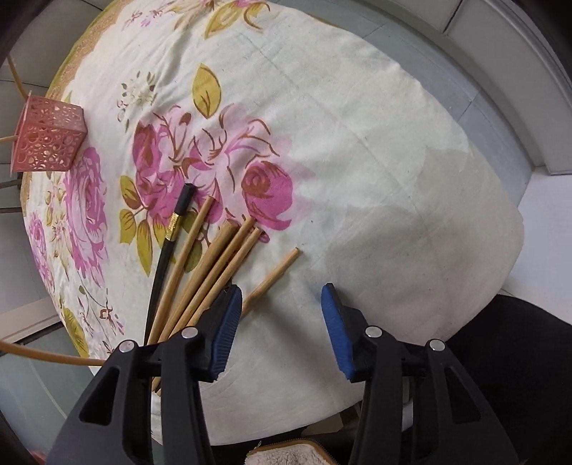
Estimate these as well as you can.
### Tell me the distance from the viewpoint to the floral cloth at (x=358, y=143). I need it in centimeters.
Roughly 10.6 centimeters from the viewpoint.

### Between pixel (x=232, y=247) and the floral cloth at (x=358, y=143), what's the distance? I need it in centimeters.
My estimate is 9.4 centimeters.

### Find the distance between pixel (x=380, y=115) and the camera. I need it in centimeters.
Estimated at 10.1 centimeters.

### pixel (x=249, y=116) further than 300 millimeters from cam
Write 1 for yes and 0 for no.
0

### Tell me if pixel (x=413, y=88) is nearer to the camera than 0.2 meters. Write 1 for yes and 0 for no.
1

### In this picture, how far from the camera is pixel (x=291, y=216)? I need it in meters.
Depth: 0.122 meters.

